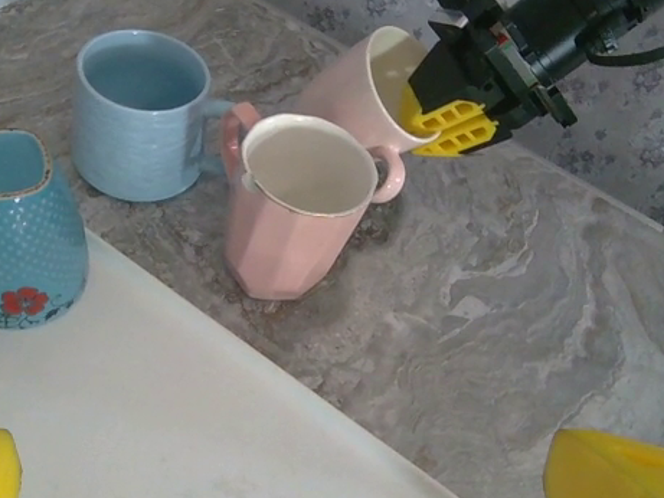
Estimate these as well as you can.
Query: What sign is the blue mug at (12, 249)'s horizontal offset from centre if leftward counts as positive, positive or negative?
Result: positive
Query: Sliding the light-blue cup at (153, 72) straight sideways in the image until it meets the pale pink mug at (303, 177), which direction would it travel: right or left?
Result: right
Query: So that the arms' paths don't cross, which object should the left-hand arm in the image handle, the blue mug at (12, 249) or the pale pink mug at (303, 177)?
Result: the blue mug
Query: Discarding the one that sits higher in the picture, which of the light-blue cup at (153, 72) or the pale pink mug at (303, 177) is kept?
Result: the pale pink mug
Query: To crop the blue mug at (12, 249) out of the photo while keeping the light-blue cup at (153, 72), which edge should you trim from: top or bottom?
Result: bottom
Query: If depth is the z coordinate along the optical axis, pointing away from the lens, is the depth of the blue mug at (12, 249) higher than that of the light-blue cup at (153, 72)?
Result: no
